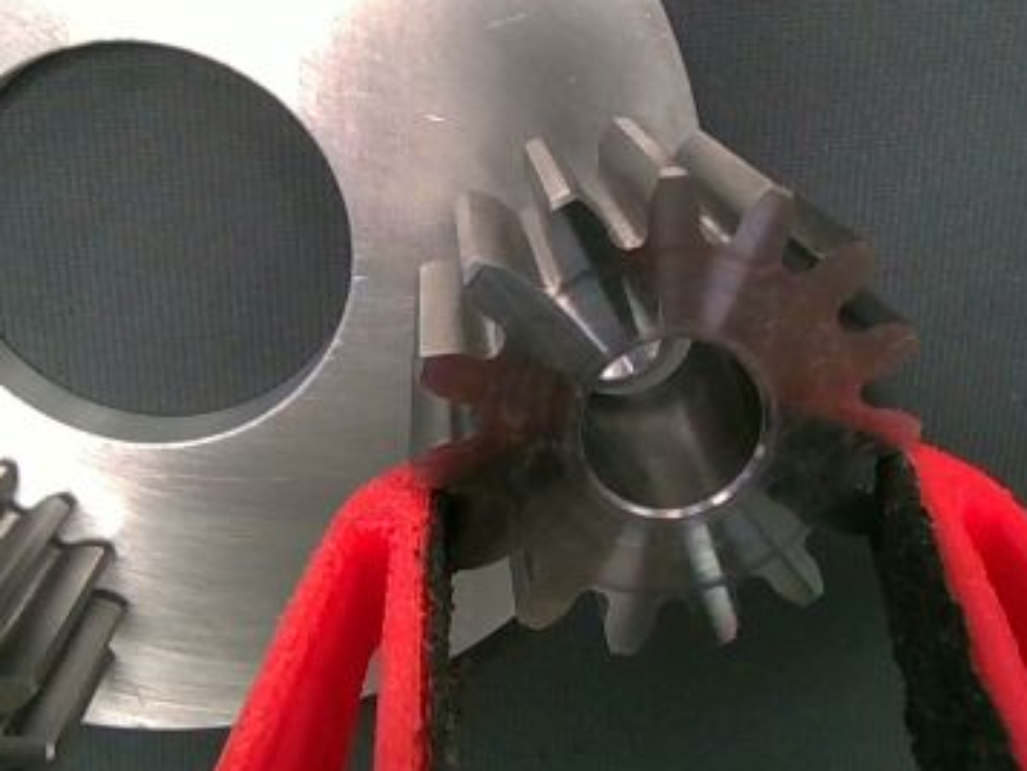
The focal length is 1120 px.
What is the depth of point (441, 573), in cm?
8.1
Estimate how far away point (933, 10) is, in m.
0.135
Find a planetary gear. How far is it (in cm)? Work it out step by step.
Position in the image: (651, 343)
Opposite edges: (515, 602), (771, 182)
Span in the image = √((771 − 515)² + (602 − 182)²) = 492 px
Real span ≈ 4.1 cm
Depth = focal length × real span / span in the image = 1120 × 4.1 / 492 = 9.3 cm
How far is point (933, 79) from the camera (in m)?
0.137
